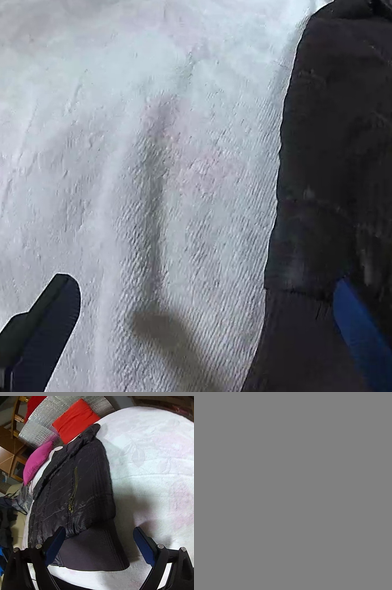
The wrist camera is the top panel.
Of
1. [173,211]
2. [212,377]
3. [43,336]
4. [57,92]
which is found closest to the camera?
[43,336]

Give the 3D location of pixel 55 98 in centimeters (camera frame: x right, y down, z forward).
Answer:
(-8.2, -5.6, 18.5)

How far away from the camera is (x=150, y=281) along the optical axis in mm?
135

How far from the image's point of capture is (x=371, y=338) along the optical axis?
0.078 m

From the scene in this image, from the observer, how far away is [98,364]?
0.119 m

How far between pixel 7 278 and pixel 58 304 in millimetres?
56

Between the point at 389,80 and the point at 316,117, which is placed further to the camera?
the point at 389,80

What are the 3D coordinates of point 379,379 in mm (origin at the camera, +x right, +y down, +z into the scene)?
(46, 47, 70)

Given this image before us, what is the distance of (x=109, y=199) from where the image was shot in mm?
152

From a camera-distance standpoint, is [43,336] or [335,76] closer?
[43,336]

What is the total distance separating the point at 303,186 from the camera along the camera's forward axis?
0.467ft

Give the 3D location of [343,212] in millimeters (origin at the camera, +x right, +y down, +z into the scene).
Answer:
(63, 7, 139)

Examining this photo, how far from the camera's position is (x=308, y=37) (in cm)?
20.2

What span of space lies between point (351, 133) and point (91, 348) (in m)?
0.159

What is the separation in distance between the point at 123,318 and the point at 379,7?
325mm

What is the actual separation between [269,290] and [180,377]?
0.047 meters

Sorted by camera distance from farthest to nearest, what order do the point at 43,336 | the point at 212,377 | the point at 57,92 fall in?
the point at 57,92, the point at 212,377, the point at 43,336

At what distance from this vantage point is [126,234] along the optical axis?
0.471 feet

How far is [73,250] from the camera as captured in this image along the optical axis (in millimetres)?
141

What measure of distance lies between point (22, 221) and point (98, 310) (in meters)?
0.055

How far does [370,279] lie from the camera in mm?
122

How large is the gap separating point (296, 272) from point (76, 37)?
209 mm
